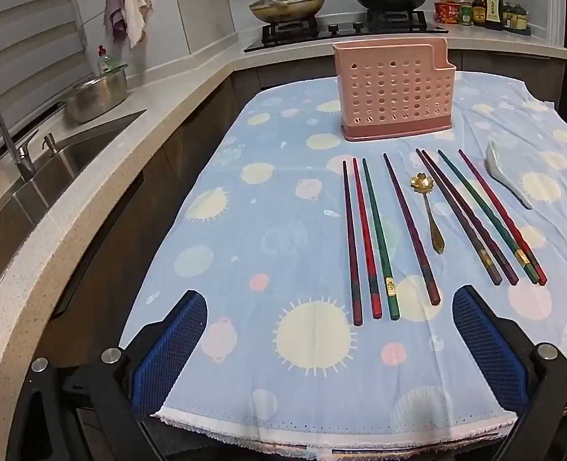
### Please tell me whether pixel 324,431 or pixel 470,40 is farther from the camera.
pixel 470,40

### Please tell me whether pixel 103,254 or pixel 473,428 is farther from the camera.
pixel 103,254

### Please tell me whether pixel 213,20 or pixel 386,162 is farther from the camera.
pixel 213,20

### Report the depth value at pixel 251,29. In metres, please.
approx. 1.279 meters

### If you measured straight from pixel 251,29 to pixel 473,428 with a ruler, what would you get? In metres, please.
approx. 1.642 meters

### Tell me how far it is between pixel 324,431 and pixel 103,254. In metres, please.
approx. 0.374 meters

